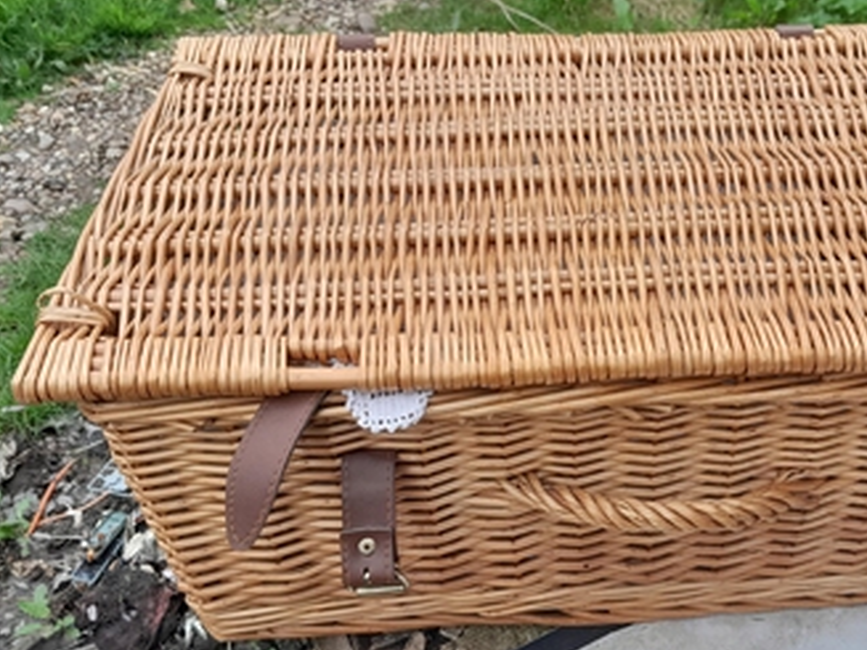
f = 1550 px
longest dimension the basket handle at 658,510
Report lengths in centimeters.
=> Somewhere around 15.7 centimetres.
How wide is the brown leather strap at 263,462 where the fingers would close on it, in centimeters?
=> I'd put it at 2.3 centimetres.
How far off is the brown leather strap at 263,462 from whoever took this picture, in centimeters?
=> Maybe 71.0 centimetres.
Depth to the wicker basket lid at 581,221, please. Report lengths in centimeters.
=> That's 77.9 centimetres.
